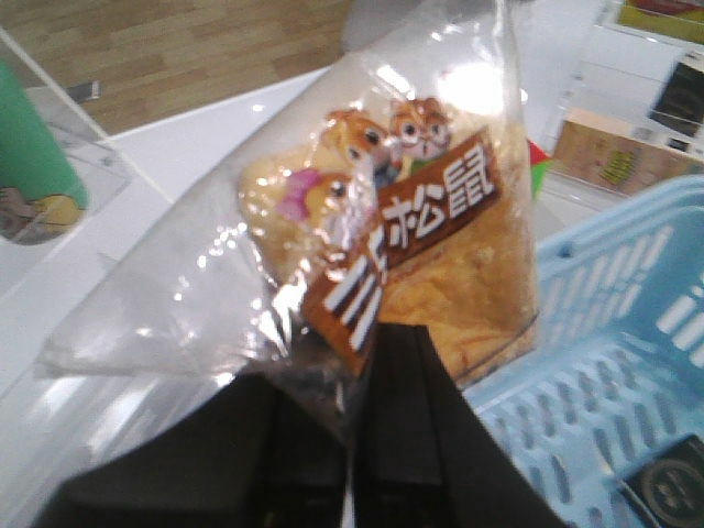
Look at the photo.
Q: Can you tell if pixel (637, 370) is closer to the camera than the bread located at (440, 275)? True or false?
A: false
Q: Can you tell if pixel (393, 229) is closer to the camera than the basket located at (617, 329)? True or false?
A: true
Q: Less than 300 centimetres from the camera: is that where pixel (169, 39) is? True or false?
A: true
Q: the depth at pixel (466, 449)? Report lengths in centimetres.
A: about 8 centimetres
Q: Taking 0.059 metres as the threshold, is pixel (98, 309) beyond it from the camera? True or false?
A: true
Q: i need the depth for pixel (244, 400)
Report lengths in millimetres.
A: about 84 millimetres
